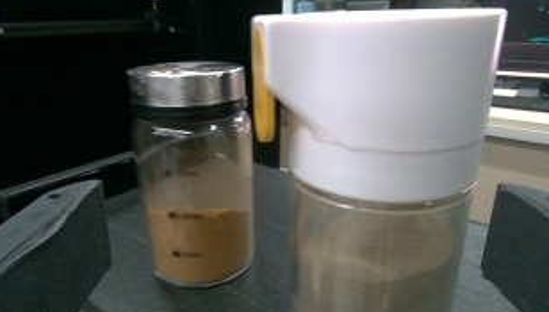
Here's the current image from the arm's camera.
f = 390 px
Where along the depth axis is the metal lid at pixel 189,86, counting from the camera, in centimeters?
Approx. 19.3 centimeters

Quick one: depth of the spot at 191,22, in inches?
Approx. 55.2 inches

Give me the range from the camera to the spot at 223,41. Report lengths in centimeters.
Approx. 150.5 centimeters

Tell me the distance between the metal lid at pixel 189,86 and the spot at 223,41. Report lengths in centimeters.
Approx. 138.2 centimeters

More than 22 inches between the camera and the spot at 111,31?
Yep

